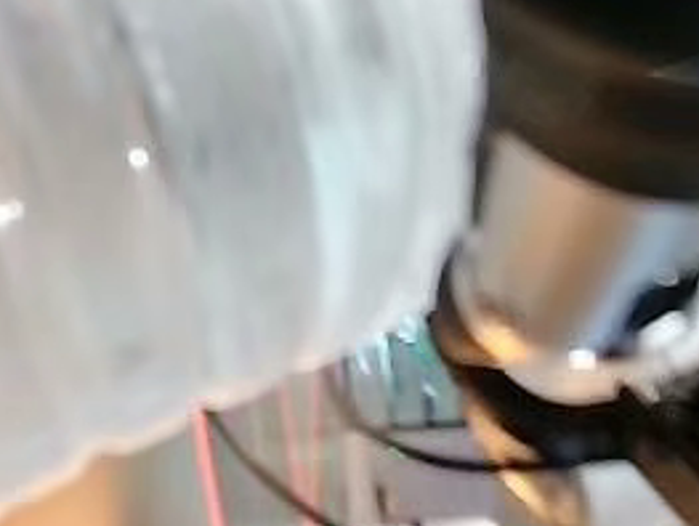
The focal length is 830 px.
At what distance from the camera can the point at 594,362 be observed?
20.8cm

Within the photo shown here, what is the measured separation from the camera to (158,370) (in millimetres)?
91

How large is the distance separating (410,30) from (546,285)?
0.03 metres

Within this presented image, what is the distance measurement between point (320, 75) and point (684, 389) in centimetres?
15.5

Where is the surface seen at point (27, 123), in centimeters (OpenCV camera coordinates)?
(-3.0, -1.3, 7.4)

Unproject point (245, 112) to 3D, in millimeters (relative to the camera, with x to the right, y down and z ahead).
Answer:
(-11, -16, 86)

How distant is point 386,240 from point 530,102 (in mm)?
26

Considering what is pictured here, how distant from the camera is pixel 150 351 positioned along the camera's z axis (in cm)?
8.9

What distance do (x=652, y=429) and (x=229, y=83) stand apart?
16.3 centimetres

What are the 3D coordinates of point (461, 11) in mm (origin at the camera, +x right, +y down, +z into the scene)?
(12, -28, 94)

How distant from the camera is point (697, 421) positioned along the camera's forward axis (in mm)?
211

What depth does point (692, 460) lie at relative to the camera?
0.21m

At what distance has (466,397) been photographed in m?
0.23

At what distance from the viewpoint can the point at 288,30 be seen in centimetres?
8.7

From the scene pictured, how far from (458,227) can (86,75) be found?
0.05m

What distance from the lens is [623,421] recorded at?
0.721 ft

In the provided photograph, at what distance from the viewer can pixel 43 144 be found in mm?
75
